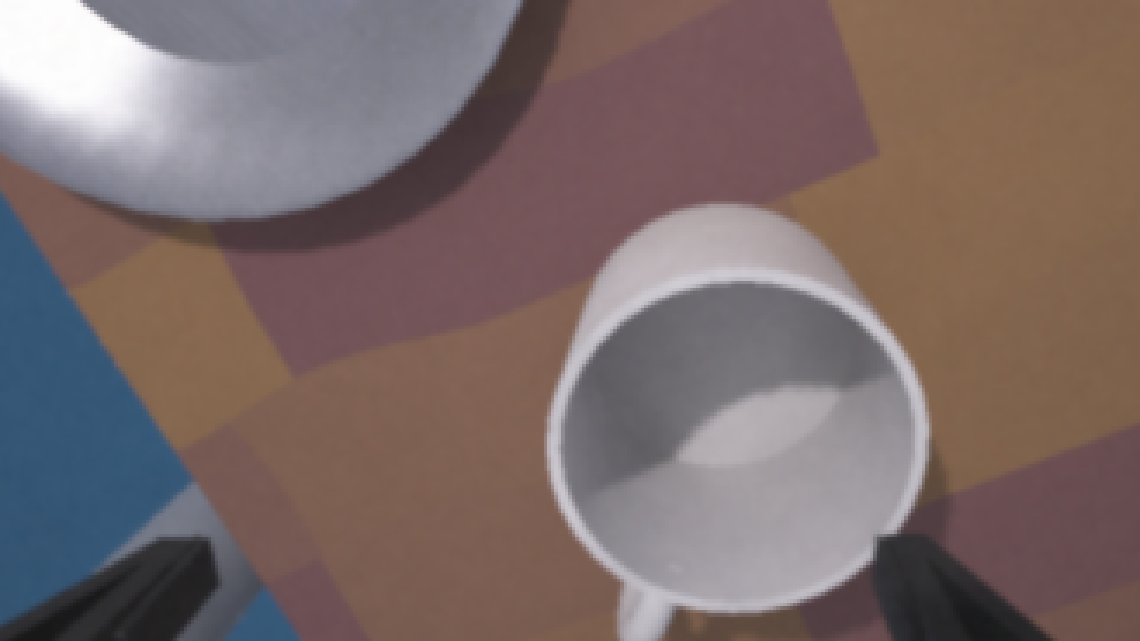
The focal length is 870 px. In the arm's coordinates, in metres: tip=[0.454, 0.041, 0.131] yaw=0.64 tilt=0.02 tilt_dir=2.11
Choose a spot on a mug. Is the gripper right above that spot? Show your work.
Mug: pixel (732, 420)
Going straight down, the gripper lands at: (604, 321)
Error right in the image ≈ 0.035 m
Error up in the image ≈ -0.058 m
Image right, in the arm's axes = (cos(yaw), sin(yaw)) = (cos(0.64), sin(0.64)) = (0.802, 0.597)
Image up, in the arm's axes = (-sin(yaw), cos(yaw)) = (-0.597, 0.802)
Move = error right · image right + error up · image up = 0.035 · (0.802, 0.597) + (-0.058) · (-0.597, 0.802) = (0.063, -0.026) m
Goal = tip + move = (0.454, 0.041) + (0.063, -0.026) = (0.517, 0.015) m
Distance to move = √(0.063² + (-0.026)²) = 0.068 m
Lined up (within 0.02 m)? 0.068 ≥ 0.02, so no
